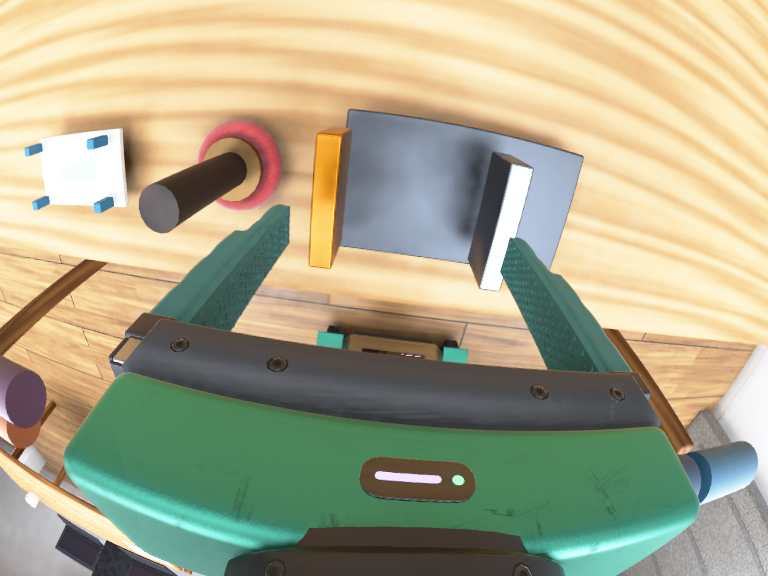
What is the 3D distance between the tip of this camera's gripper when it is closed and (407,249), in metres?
0.134

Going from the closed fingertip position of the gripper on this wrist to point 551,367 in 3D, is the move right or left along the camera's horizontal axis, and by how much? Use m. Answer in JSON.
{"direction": "right", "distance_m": 0.059}

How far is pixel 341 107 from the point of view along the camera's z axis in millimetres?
311

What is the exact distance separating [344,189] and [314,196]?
0.043 m

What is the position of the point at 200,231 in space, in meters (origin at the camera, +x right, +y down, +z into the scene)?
(-0.215, -0.066, 0.379)

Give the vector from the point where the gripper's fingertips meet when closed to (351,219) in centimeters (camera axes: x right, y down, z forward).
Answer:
(-3.9, -3.4, 12.0)

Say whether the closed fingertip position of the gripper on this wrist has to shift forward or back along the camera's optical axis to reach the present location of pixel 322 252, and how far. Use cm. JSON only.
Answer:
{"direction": "forward", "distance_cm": 5.3}

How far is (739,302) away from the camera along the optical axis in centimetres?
39.4

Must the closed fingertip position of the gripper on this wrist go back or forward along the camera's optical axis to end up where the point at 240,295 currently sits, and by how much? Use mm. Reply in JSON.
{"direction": "back", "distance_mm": 69}

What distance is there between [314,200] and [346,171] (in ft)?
0.152

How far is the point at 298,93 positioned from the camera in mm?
304

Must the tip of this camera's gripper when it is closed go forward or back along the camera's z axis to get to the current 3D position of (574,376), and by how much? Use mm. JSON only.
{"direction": "back", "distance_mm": 126}

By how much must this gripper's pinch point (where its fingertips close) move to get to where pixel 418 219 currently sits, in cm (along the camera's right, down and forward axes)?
(2.3, -3.4, 11.8)

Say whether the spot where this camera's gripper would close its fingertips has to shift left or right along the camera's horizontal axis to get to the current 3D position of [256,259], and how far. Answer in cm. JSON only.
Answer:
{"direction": "left", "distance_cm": 6.5}

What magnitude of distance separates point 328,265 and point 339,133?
0.316 ft

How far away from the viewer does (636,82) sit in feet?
0.887

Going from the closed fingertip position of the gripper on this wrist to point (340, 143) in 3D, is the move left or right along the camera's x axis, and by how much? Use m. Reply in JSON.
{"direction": "left", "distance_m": 0.037}

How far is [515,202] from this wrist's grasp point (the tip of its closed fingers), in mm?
93

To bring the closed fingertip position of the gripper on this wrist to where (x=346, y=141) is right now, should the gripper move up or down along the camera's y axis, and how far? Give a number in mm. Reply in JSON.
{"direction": "up", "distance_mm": 75}

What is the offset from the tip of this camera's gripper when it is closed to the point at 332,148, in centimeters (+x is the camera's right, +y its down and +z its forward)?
(-4.2, -6.3, 1.5)
